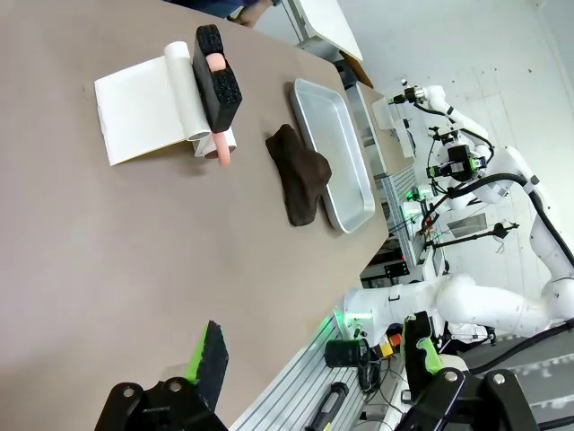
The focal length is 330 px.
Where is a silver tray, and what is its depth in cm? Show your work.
Pixel: (321, 112)
Edges: (312, 83), (358, 226)
Apparent size = √((358 - 312)² + (226 - 83)²) = 150 px
Real size ≈ 36.4 cm
Distance = focal length · real size / apparent size = 330 · 36.4 / 150 = 80.1 cm
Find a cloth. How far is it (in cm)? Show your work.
Pixel: (303, 170)
Edges: (289, 126), (315, 214)
Apparent size = √((315 - 289)² + (214 - 126)²) = 92 px
Real size ≈ 16.4 cm
Distance = focal length · real size / apparent size = 330 · 16.4 / 92 = 58.8 cm
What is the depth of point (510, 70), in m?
2.650
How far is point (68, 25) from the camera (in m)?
0.265
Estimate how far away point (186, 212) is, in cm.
37.7
